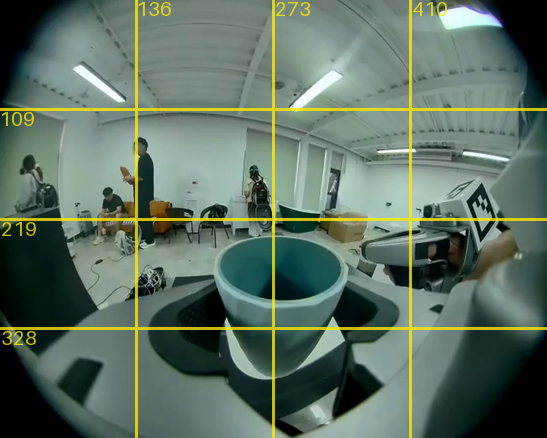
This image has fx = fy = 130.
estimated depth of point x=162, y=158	6.9 ft
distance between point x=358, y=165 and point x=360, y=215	8.2 ft
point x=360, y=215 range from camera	9.2 ft
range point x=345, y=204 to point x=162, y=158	18.0 ft
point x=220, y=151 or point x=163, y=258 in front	Point x=163, y=258
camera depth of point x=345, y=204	14.1 ft
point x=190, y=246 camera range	6.4 ft
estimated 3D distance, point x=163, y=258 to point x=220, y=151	7.8 ft
